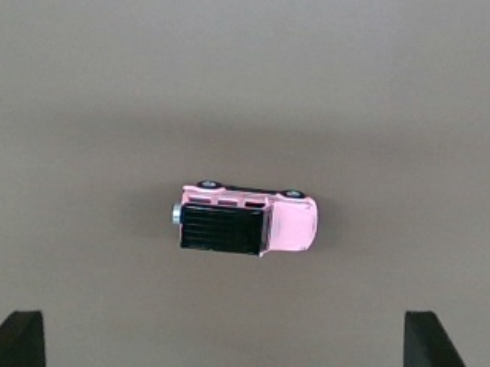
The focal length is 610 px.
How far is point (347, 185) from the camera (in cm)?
58.3
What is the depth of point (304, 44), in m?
0.563
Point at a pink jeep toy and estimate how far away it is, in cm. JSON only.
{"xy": [222, 219], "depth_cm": 53.7}
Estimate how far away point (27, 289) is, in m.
0.603
